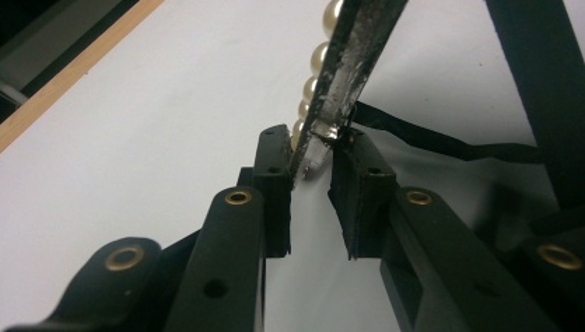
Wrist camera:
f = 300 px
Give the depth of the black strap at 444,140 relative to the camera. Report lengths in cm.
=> The depth is 15.3 centimetres.
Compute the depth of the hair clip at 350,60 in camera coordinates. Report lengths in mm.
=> 72 millimetres or so.
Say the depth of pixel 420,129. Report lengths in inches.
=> Maybe 6.3 inches.
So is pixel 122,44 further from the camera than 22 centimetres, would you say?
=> yes
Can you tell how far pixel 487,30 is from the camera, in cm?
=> About 18.4 centimetres from the camera.
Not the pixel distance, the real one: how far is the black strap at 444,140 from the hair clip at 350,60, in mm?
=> About 103 millimetres.
